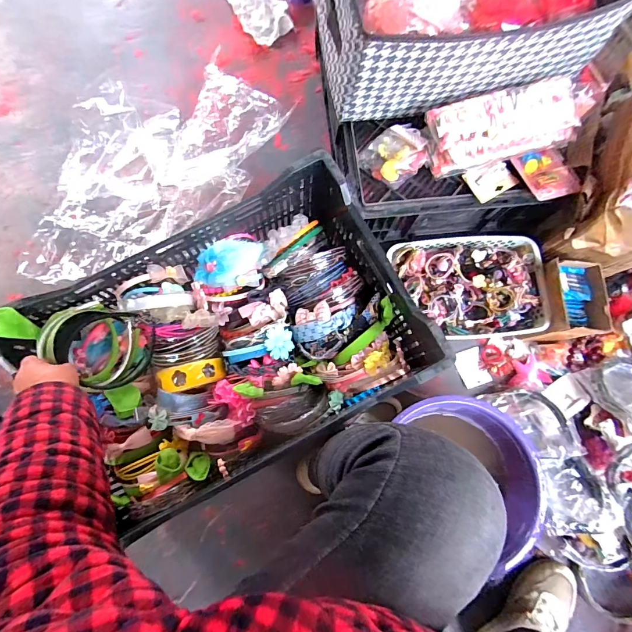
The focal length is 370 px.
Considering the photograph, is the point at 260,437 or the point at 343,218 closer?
the point at 260,437

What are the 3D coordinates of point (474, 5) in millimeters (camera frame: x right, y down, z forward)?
(221, -437, 557)

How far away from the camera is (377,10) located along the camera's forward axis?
0.544m

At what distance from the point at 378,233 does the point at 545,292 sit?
13.07 inches

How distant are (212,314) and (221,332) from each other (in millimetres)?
38

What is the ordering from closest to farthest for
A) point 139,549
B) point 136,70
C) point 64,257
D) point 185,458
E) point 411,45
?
point 411,45, point 185,458, point 139,549, point 64,257, point 136,70

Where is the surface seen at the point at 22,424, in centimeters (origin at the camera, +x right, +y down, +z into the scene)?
(-31.4, 11.7, 36.7)

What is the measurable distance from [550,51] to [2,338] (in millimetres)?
922

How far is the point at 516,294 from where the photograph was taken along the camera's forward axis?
28.15 inches

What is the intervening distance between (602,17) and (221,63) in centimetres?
78.0

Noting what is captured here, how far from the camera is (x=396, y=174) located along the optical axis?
0.630m

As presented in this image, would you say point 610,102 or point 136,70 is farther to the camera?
point 136,70

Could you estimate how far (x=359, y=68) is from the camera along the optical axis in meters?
0.564

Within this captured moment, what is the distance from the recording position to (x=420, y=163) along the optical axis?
63.6 centimetres

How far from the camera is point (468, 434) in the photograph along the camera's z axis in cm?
73.3

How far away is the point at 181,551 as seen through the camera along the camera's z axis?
2.259 feet

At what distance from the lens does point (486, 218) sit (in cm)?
76.0

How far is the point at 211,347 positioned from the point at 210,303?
0.260 feet

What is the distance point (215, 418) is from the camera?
2.020ft

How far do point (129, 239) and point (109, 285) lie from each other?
0.683 ft

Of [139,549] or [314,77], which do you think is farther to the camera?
[314,77]

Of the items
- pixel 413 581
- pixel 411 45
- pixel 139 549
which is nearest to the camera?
pixel 413 581

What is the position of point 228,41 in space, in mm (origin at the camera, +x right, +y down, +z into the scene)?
(-226, -695, 958)
